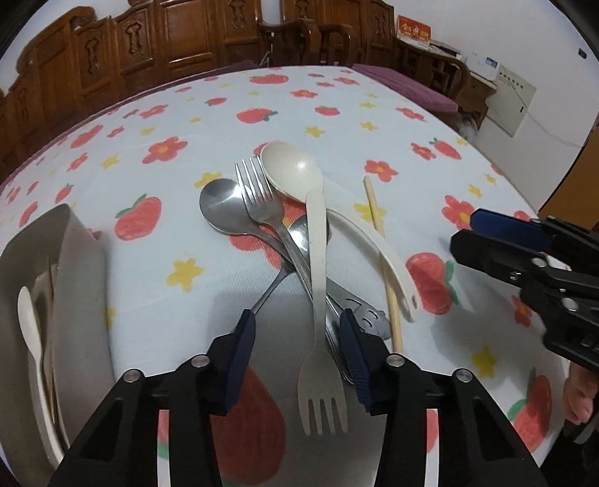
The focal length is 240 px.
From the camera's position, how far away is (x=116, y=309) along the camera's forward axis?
0.411ft

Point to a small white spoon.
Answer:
(27, 322)

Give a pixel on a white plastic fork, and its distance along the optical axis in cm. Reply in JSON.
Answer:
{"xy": [318, 302], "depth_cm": 13.5}

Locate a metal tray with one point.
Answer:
[85, 263]

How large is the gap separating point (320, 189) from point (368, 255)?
65mm

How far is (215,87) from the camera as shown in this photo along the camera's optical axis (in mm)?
367

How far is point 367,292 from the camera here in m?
0.15

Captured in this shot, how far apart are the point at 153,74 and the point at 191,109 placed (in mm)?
848

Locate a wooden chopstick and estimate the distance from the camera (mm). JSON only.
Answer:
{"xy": [374, 211], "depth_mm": 188}

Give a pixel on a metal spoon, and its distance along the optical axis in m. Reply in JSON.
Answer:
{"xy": [221, 209], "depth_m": 0.161}

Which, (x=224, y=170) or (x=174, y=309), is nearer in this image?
(x=174, y=309)

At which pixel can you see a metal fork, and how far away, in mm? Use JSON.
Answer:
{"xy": [260, 197], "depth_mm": 172}

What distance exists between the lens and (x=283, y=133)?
0.25m

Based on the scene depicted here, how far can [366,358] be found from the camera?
0.260 feet

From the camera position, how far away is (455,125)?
0.89 m

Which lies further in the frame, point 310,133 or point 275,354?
point 310,133

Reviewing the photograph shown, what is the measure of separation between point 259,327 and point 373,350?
0.231 ft

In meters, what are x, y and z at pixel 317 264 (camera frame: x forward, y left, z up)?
(0.140, -0.011, -0.013)

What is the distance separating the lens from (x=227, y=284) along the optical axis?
144 millimetres

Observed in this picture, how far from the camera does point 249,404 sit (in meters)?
0.10

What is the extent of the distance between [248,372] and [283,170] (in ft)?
0.47

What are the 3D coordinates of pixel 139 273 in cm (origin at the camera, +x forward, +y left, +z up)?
(14.3, 11.5, -2.0)

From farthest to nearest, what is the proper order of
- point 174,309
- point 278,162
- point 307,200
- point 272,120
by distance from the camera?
point 272,120, point 278,162, point 307,200, point 174,309
